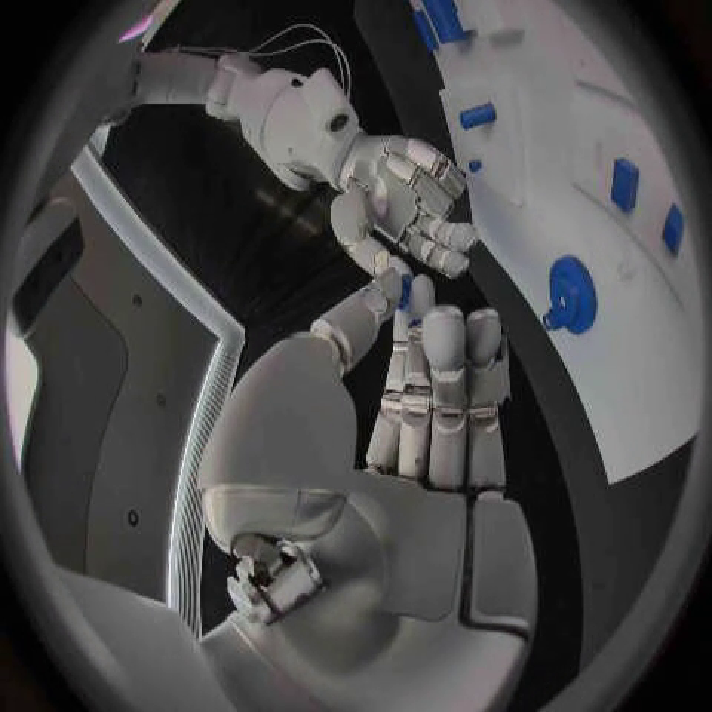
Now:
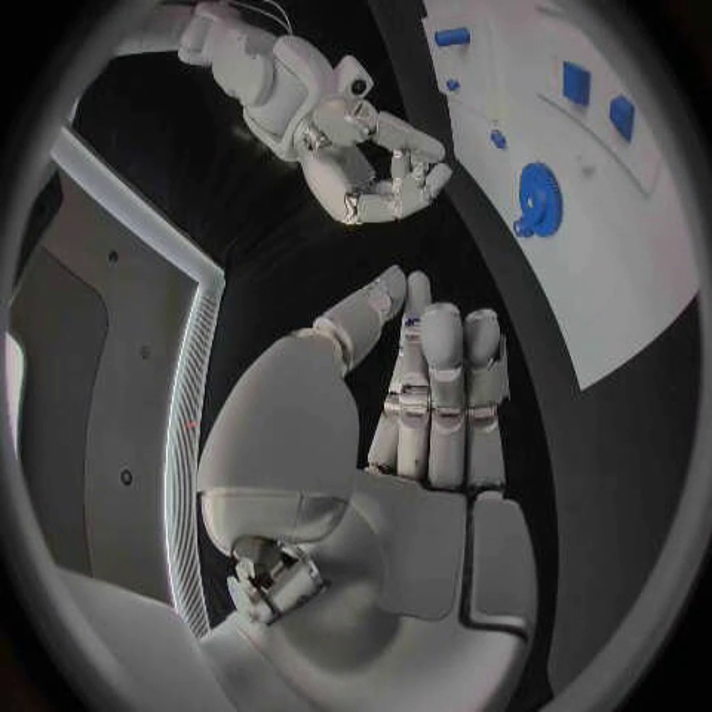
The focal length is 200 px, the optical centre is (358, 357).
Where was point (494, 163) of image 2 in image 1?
[522, 251]
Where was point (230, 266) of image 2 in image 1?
[251, 325]
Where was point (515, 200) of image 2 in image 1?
[545, 293]
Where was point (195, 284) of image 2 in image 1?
[215, 339]
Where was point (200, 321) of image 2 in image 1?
[219, 377]
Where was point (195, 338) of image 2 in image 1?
[211, 393]
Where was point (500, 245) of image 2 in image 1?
[527, 332]
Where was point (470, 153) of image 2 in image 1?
[495, 238]
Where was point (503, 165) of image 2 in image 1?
[532, 254]
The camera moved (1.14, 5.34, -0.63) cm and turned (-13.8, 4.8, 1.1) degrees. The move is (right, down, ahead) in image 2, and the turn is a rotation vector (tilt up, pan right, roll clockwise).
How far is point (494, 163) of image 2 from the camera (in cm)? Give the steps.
In image 1: (522, 251)
Lens distortion: too large to triangulate
Depth: about 18.3 cm
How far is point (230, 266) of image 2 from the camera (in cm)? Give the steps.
In image 1: (251, 325)
Lens distortion: too large to triangulate
Depth: about 166.3 cm
